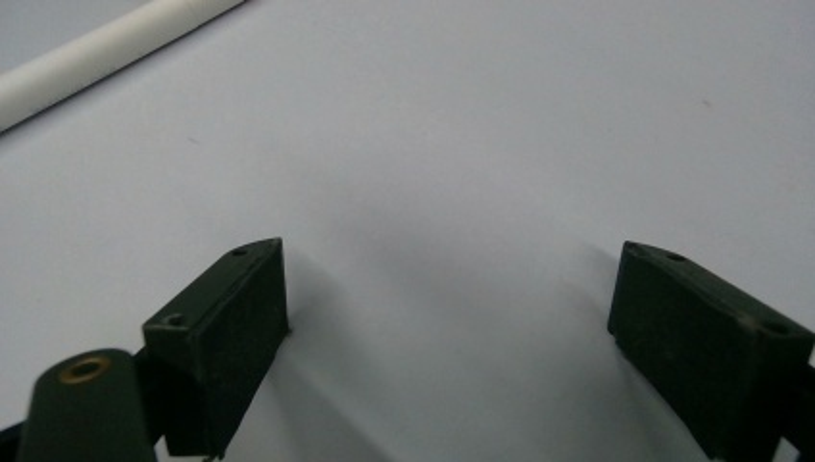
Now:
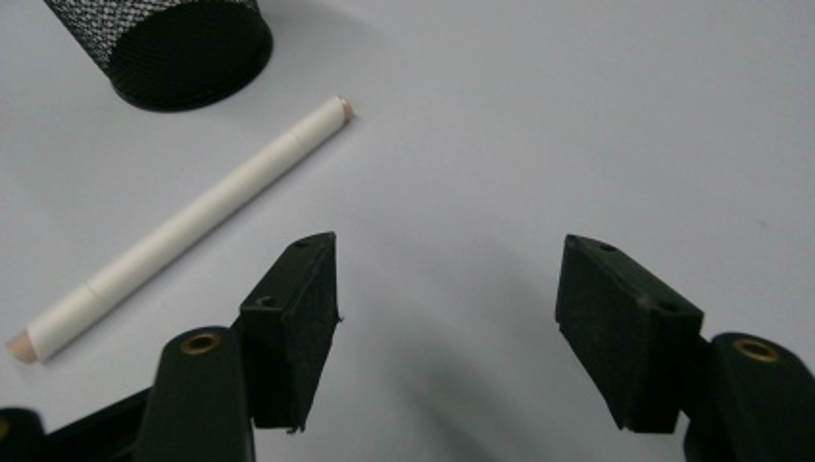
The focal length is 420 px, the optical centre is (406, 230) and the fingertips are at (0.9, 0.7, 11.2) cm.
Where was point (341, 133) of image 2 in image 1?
[243, 7]
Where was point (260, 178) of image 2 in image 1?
[136, 42]
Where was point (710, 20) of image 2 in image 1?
out of view
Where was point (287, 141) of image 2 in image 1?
[173, 5]
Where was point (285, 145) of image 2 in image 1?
[170, 9]
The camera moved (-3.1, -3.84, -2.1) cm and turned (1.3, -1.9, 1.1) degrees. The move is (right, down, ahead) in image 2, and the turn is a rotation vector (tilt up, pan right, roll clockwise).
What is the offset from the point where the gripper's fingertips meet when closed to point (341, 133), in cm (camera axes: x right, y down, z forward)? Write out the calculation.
Match in image 1: (243, 7)
Lens distortion: small
Without the rotation = (243, 7) rotated by (-1.3, 1.9, -1.1) degrees = (257, 25)
Disparity in y = 25 − 133 = -108 px
Pixels from centre = 25 − 230 = -205 px
Depth = (focal length × move down − pixels from centre × move ahead) ÷ disparity = (420 × (-3.84) − (-205) × (-2.1)) ÷ (-108) = (-1612.8 − 430.5) ÷ (-108) = -2043.3 ÷ (-108) = 18.9 cm
Right of the camera = (x − centre x) × depth ÷ focal length = (341 − 406) × 18.9 ÷ 420 = -2.9 cm
Down from the camera = (y − centre y) × depth ÷ focal length = (133 − 230) × 18.9 ÷ 420 = -4.4 cm
From the fingertips = (right, down, depth) − fingertips = (-2.9, -4.4, 18.9) − (0.9, 0.7, 11.2) = (-3.8, -5.1, 7.7) cm
Between the fingers? no
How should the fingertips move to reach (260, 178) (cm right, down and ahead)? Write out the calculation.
Match in image 1: (136, 42)
Lens distortion: small
Without the rotation = (136, 42) rotated by (-1.3, 1.9, -1.1) degrees = (154, 62)
Disparity in y = 62 − 178 = -116 px
Pixels from centre = 62 − 230 = -168 px
Depth = (focal length × move down − pixels from centre × move ahead) ÷ disparity = (420 × (-3.84) − (-168) × (-2.1)) ÷ (-116) = (-1612.8 − 352.8) ÷ (-116) = -1965.6 ÷ (-116) = 16.9 cm
Right of the camera = (x − centre x) × depth ÷ focal length = (260 − 406) × 16.9 ÷ 420 = -5.9 cm
Down from the camera = (y − centre y) × depth ÷ focal length = (178 − 230) × 16.9 ÷ 420 = -2.1 cm
From the fingertips = (right, down, depth) − fingertips = (-5.9, -2.1, 16.9) − (0.9, 0.7, 11.2) = (-6.8, -2.8, 5.7) cm
Between the fingers? no
